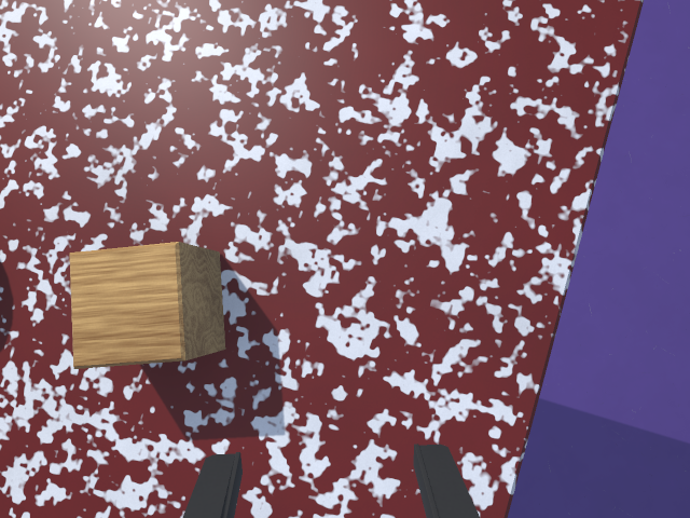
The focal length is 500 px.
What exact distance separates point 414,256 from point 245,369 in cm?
9.8

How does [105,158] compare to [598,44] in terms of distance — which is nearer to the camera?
[598,44]

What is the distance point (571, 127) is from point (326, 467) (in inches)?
7.72

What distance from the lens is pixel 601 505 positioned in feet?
2.958

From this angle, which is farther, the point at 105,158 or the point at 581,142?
the point at 105,158

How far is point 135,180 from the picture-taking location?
0.257 meters

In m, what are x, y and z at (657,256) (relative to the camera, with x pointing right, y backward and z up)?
(0.575, -0.924, 0.005)

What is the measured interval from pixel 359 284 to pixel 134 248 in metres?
0.101

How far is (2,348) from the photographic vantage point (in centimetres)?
25.8

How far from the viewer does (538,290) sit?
230 millimetres

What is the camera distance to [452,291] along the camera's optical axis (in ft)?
0.769

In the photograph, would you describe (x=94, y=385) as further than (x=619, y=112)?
No

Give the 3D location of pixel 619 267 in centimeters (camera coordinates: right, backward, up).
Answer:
(50.9, -93.0, -1.5)

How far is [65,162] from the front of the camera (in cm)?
26.2

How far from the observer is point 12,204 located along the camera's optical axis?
10.40 inches

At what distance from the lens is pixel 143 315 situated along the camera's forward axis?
201 mm

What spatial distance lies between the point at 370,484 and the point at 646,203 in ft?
3.000
